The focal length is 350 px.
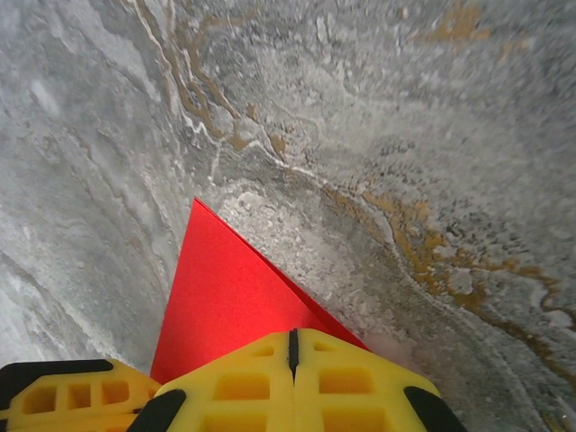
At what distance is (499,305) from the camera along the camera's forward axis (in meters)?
0.070

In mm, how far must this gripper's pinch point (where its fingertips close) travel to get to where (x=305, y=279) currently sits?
19

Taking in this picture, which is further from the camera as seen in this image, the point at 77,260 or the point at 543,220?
the point at 77,260

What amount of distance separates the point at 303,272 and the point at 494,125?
0.058m

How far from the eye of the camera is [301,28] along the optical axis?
83mm

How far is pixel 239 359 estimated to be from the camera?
0.246ft

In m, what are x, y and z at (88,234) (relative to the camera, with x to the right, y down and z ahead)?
(-0.105, 0.009, 0.182)

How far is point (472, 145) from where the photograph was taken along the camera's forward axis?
0.219ft

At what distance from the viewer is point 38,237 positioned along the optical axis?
23.3cm

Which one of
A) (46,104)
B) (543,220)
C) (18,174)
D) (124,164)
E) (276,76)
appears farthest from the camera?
(18,174)

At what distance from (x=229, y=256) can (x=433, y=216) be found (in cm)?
6.6

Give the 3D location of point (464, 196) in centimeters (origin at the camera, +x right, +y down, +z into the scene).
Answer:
(3.5, -0.4, 6.9)

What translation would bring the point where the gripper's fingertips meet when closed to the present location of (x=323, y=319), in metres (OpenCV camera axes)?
(0.008, -0.007, 0.003)

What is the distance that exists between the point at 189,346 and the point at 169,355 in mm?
19

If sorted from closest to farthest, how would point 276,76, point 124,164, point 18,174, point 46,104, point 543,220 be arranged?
point 543,220
point 276,76
point 124,164
point 46,104
point 18,174

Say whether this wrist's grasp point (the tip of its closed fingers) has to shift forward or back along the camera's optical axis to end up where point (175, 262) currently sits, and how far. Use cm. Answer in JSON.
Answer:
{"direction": "forward", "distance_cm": 4.4}

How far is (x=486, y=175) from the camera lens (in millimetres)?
66

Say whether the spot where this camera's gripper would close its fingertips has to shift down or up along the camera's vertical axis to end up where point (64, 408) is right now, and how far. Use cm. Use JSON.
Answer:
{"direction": "down", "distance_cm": 3.6}

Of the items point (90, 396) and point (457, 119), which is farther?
point (90, 396)

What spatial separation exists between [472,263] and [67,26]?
0.181m

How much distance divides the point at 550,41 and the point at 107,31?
142 millimetres

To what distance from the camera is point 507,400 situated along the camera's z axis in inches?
2.85

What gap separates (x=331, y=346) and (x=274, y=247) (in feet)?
0.112

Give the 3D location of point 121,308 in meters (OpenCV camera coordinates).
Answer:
(-0.085, 0.046, 0.177)

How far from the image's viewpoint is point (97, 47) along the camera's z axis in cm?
13.9

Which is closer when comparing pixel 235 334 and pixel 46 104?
pixel 235 334

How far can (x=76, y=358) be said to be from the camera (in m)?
0.236
